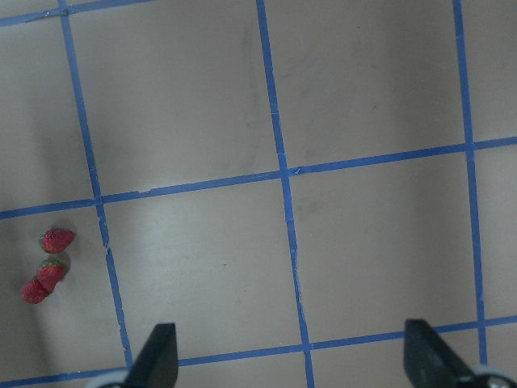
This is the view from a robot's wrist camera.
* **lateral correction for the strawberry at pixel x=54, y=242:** Left
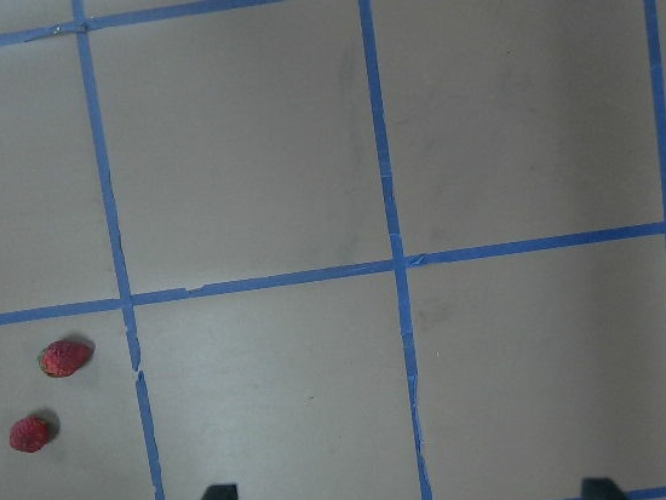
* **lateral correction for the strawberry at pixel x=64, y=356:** Left
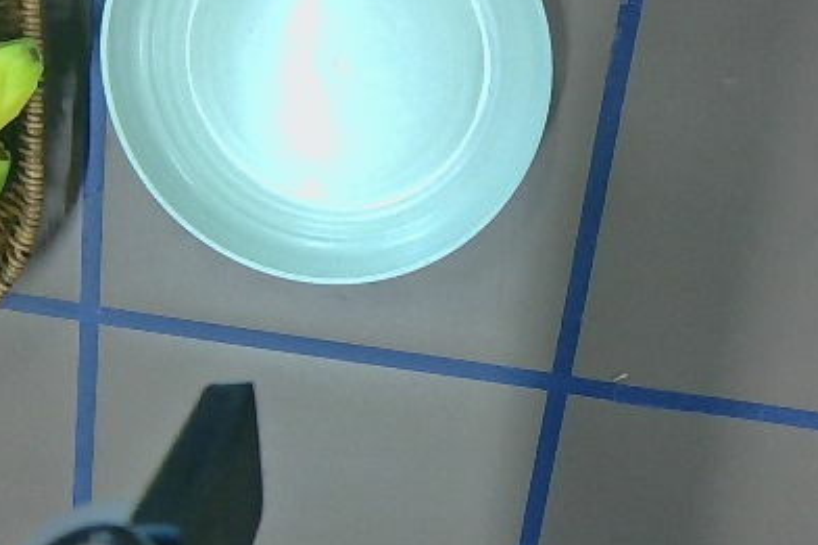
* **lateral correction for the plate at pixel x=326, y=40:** Left
